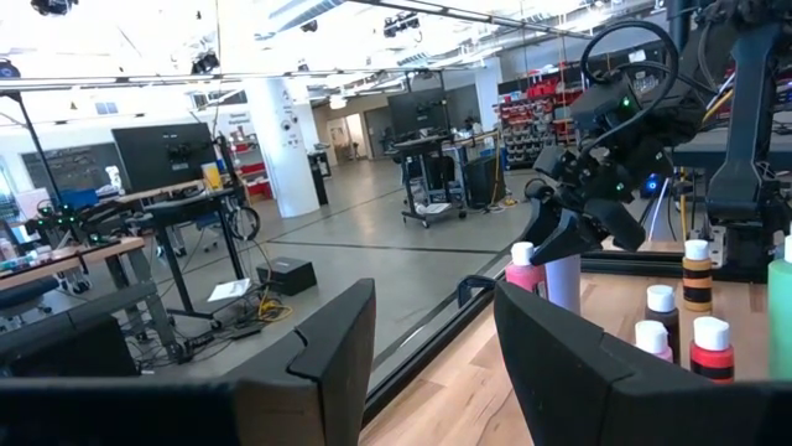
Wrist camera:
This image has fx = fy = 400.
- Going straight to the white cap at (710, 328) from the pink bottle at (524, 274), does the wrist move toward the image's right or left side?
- right
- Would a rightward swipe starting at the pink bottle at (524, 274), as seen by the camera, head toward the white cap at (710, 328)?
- yes
